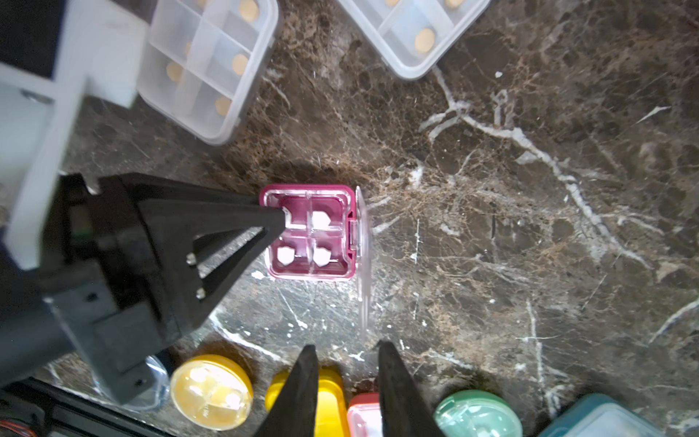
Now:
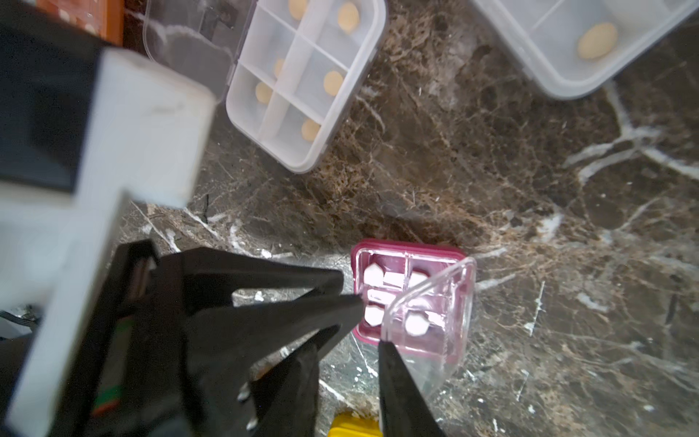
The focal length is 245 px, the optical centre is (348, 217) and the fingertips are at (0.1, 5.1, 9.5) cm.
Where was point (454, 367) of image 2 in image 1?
[367, 303]
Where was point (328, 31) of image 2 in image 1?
[232, 20]
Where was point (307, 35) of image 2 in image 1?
[212, 21]
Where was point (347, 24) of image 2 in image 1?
[248, 15]
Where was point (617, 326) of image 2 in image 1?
[466, 245]
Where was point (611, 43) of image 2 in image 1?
[432, 42]
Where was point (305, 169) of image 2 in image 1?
[222, 141]
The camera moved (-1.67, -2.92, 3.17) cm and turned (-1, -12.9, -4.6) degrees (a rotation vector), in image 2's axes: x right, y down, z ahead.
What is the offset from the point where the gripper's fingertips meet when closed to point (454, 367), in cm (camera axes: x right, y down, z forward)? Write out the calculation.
In image 1: (367, 303)
Lens distortion: small
Without the rotation = (367, 303) rotated by (1, 12.9, 4.6) degrees = (417, 305)
Shift in y = 305 − 367 = -62 px
Pixels from centre = 305 − 217 = 88 px
Depth = (focal length × move down − pixels from centre × move ahead) ÷ shift = (245 × (-2.92) − 88 × 3.17) ÷ (-62) = (-715.4 − 278.96) ÷ (-62) = -994.36 ÷ (-62) = 16.0 cm
Right of the camera ≈ 6.9 cm
Down from the camera ≈ 9.2 cm
Offset = (right, down, depth) − fingertips = (6.9, 9.2, 16.0) − (0.1, 5.1, 9.5) = (6.8, 4.1, 6.5) cm
If I closed now, would that point be between the fingertips? no
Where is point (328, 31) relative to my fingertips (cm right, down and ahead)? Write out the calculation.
In image 1: (232, 20)
Lens distortion: small, but non-square pixels can throw off triangulation
Estimated depth ≈ 12.9 cm
Right of the camera ≈ -1.1 cm
Down from the camera ≈ -9.1 cm
Offset = (right, down, depth) − fingertips = (-1.1, -9.1, 12.9) − (0.1, 5.1, 9.5) = (-1.2, -14.2, 3.4) cm
If I closed now, would that point be between the fingertips? no
